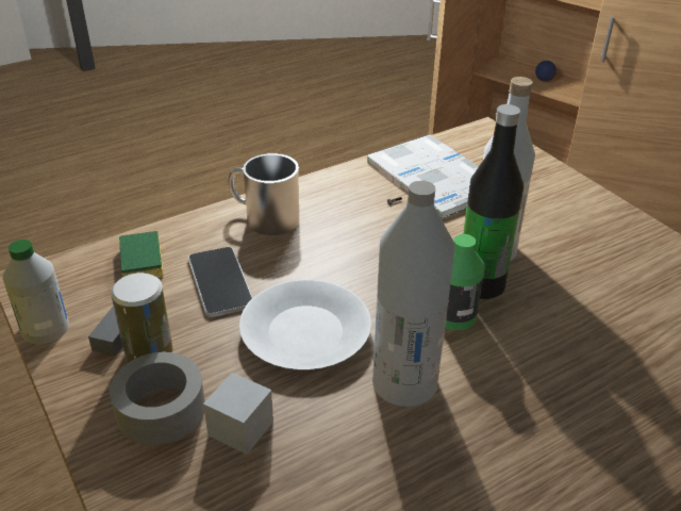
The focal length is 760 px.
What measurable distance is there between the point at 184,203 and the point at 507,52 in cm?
121.1

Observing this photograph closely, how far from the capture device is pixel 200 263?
1221 mm

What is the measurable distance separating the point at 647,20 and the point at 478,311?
1233mm

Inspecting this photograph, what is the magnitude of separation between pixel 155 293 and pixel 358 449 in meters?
0.327

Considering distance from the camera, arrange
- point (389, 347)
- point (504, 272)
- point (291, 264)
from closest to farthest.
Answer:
point (389, 347)
point (504, 272)
point (291, 264)

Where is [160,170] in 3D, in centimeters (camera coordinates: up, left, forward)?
(29.0, 61.9, 262.1)

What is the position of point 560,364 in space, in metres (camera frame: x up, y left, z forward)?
(-0.152, -0.306, 1.063)

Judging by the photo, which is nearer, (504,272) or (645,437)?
(645,437)

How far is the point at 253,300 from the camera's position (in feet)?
3.709

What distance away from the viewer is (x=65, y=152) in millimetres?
2711

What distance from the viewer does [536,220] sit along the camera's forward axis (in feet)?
4.389

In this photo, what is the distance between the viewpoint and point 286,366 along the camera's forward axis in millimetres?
1024

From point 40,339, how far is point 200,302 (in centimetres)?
23.0

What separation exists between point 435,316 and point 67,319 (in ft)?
1.794

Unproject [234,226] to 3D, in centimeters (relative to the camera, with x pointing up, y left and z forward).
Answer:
(5.0, 18.3, 131.6)

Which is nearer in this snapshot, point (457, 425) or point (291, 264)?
point (457, 425)

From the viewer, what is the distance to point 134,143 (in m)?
2.770

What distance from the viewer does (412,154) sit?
1.482m

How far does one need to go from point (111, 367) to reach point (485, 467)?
0.517m

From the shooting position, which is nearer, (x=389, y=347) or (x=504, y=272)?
(x=389, y=347)

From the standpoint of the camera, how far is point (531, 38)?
2.546 m

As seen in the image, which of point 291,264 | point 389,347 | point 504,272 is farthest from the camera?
point 291,264

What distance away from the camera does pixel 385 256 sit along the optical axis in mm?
875
